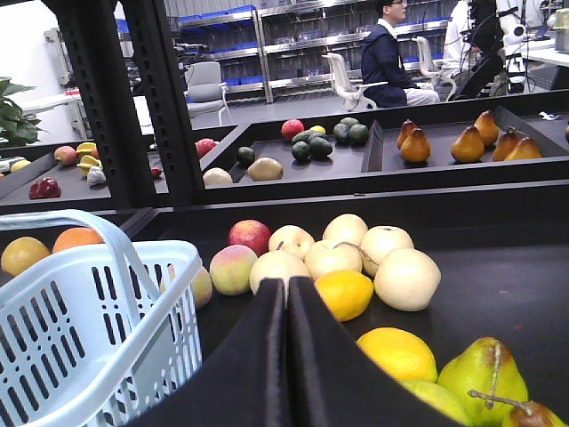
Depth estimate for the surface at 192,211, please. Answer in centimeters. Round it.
Approximately 86 cm.
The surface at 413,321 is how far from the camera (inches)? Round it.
Approximately 22 in.
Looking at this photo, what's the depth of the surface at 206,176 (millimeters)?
Approximately 1065 mm.
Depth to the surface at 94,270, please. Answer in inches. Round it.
Approximately 22 in.
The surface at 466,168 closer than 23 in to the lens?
Nope.
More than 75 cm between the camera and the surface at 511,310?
Nope.
